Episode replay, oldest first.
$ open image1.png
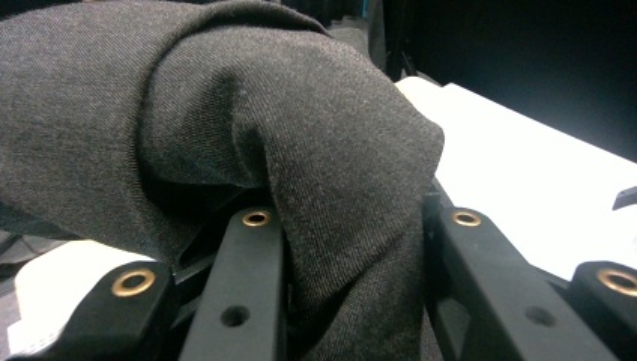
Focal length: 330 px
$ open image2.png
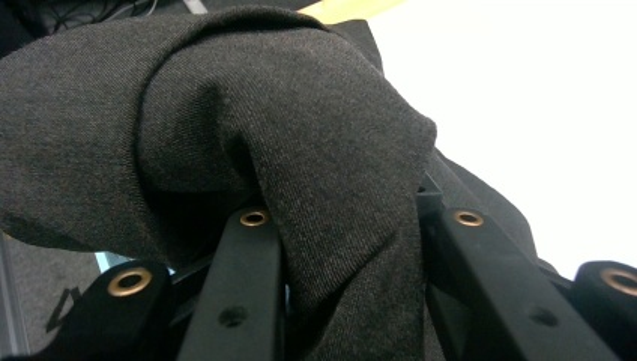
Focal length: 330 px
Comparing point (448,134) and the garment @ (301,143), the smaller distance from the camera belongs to the garment @ (301,143).
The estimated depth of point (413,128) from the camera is 0.082 m.
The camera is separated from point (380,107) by 0.079 m.
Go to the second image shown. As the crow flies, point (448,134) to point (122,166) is 0.349 m.
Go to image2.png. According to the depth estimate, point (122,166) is 0.076 m from the camera.
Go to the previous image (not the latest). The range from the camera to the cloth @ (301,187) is 0.071 m.
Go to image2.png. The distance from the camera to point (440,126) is 0.370 m.
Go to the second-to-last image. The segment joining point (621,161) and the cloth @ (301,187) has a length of 0.669 m.
